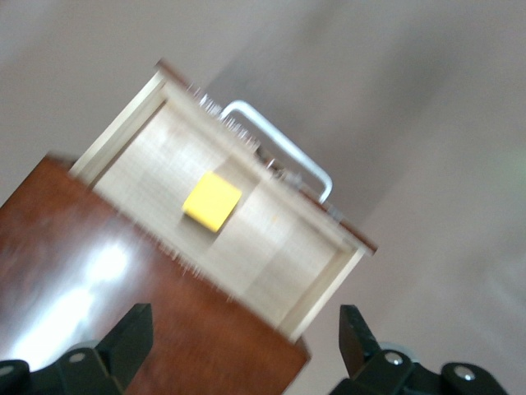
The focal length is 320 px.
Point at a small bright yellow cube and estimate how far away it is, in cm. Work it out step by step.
Location: (214, 197)
Edges: (198, 221), (225, 181)
Apparent size = √((225 - 198)² + (221 - 181)²) = 48 px
Actual size ≈ 5.8 cm
Depth = focal length · actual size / apparent size = 320 · 5.8 / 48 = 38.7 cm
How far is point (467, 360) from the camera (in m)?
0.602
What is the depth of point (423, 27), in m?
0.560
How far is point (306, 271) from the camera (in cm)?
44.5
